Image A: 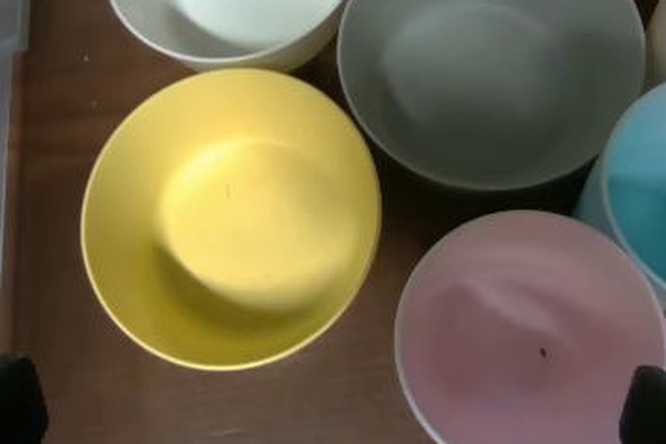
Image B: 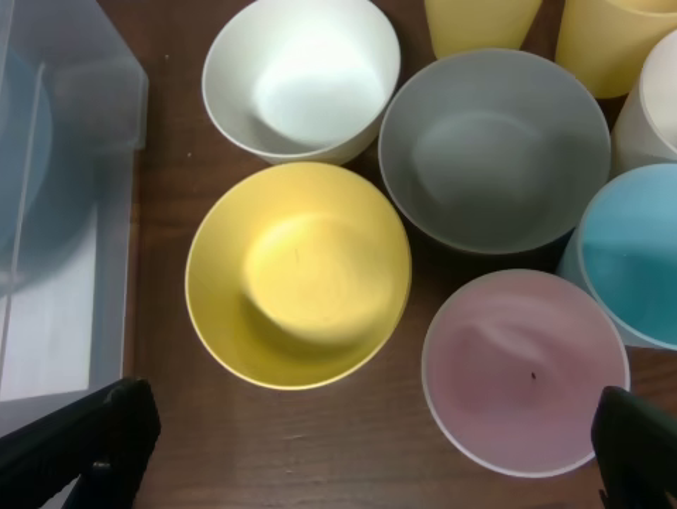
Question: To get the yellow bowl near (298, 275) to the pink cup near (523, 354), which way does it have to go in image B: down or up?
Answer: down

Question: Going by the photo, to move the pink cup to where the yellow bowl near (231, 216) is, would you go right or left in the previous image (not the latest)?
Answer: left

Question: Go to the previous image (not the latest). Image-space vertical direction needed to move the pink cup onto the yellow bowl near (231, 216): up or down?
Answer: up

